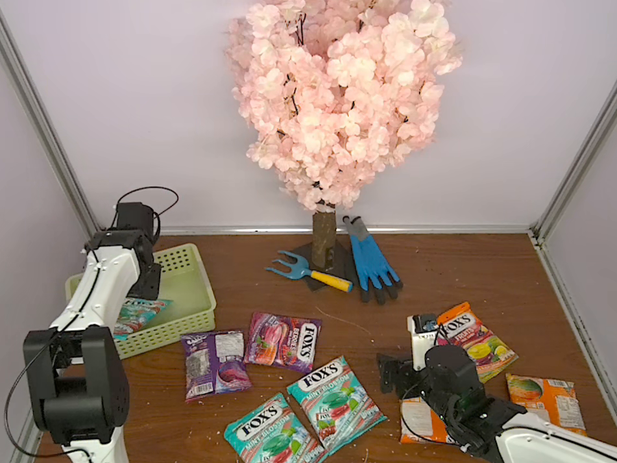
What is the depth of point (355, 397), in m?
0.921
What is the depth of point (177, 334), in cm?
100.1
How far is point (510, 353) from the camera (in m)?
0.984
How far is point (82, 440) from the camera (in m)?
0.558
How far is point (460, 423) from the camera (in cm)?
66.2
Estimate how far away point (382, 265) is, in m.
1.134
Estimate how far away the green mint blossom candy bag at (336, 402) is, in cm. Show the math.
Opposite edges: (318, 368), (355, 435)
Actual size ≈ 14.5 cm
Apparent size = √((355 - 318)² + (435 - 368)²) = 77 px
Focal length ≈ 470 px
Distance = focal length × actual size / apparent size = 470 × 14.5 / 77 = 88.5 cm
